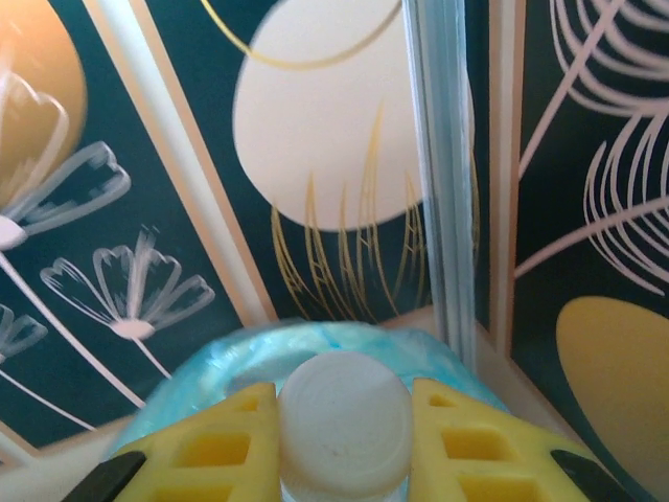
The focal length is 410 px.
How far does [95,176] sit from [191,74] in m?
0.128

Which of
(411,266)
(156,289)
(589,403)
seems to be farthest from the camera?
(411,266)

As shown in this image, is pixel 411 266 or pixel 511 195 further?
pixel 411 266

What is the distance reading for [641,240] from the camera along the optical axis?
26.0 cm

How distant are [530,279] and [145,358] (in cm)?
44.4

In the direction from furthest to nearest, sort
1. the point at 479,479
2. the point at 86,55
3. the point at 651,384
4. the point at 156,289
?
1. the point at 156,289
2. the point at 86,55
3. the point at 651,384
4. the point at 479,479

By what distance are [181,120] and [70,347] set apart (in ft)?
0.961

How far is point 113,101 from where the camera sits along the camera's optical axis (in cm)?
34.7

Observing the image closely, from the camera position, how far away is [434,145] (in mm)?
431

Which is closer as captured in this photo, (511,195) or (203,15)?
(203,15)

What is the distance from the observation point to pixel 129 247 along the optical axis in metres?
0.420

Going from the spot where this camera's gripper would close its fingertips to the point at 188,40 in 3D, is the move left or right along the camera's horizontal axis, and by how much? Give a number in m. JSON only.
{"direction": "left", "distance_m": 0.122}

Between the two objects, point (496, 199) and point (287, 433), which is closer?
point (287, 433)

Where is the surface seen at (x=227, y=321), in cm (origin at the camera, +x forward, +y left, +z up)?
(50.4, 13.0, -8.1)

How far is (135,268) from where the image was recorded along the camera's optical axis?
1.423ft

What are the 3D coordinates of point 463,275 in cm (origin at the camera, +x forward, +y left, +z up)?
(51.8, -16.3, -2.5)

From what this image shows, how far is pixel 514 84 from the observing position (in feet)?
1.062

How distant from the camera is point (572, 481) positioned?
0.179 ft

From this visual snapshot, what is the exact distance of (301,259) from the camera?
0.486m

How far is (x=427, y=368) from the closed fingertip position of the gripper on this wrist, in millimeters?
204

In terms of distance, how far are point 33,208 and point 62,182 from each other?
38mm

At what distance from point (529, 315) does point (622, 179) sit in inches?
7.81

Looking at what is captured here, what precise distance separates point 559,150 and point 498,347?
298 millimetres

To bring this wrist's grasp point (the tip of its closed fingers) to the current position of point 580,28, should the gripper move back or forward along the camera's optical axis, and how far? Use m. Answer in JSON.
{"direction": "forward", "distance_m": 0.155}

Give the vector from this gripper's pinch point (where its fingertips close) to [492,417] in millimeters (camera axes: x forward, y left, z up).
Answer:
(-21, -26, 6)

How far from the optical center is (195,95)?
0.362 meters

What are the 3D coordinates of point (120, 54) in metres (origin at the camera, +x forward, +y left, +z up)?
(0.331, 0.173, 0.162)
